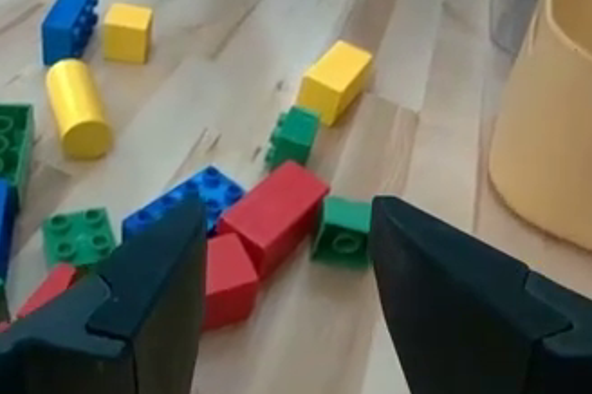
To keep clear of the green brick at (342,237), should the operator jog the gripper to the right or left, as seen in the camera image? left
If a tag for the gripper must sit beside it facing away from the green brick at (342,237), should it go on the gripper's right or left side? left
